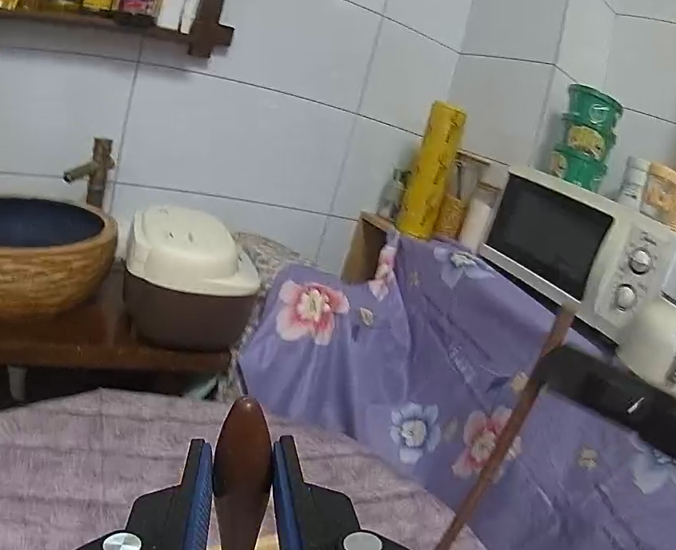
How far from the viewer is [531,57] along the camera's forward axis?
114.9 cm

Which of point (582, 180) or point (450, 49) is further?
point (450, 49)

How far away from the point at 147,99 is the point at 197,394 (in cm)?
68.2

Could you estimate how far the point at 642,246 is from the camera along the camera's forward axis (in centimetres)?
79.5

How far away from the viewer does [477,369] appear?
0.98 metres

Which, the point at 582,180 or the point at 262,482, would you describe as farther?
the point at 582,180

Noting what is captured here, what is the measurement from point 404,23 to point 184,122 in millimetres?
679

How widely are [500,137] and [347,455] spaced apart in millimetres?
954

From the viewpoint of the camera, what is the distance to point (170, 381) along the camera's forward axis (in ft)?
2.70

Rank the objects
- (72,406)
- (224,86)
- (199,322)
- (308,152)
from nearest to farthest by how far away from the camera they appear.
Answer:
(72,406), (199,322), (224,86), (308,152)

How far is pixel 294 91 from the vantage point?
3.928ft

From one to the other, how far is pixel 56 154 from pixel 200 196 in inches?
14.75

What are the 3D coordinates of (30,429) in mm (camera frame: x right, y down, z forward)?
(-369, 185, 489)

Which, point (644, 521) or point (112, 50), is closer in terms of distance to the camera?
point (644, 521)

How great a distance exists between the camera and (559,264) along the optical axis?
0.97m

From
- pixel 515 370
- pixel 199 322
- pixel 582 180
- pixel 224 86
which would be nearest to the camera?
pixel 199 322

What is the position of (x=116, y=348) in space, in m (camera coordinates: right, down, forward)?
(-0.359, 0.117, 0.735)

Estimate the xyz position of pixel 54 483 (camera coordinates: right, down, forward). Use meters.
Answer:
(-0.301, 0.225, 0.431)

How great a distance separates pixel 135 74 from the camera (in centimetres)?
99.2

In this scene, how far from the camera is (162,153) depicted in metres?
1.10

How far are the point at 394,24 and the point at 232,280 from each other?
915mm

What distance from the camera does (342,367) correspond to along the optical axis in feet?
2.99

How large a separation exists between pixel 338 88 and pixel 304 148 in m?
0.19
